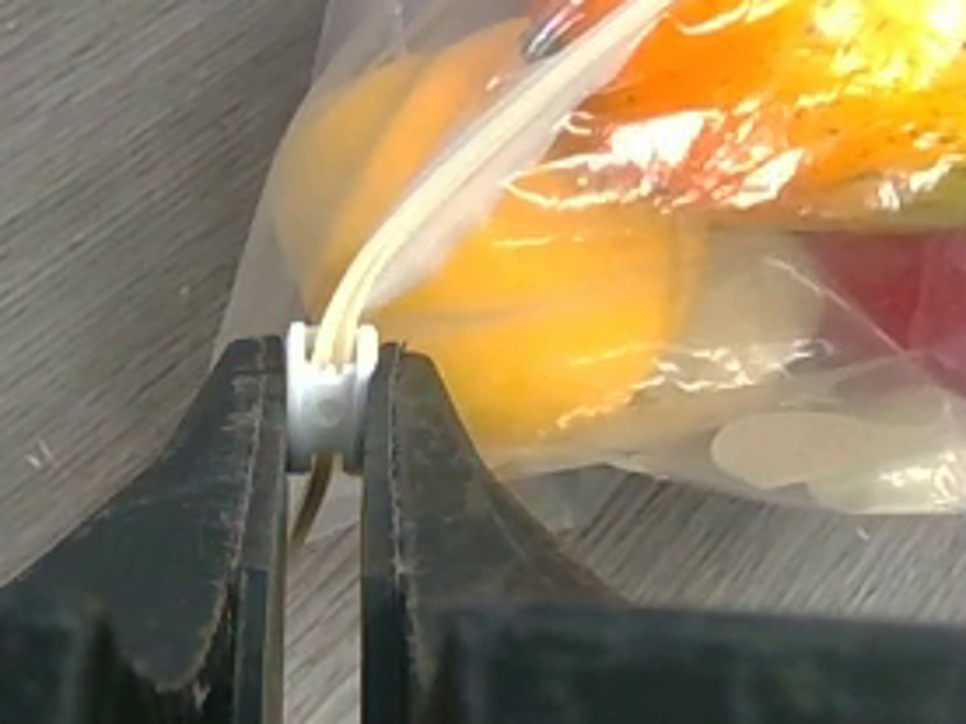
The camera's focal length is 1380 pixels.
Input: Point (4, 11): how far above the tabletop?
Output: 0.000 meters
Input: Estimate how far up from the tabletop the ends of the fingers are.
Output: 0.111 meters
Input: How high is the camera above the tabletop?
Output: 0.243 meters
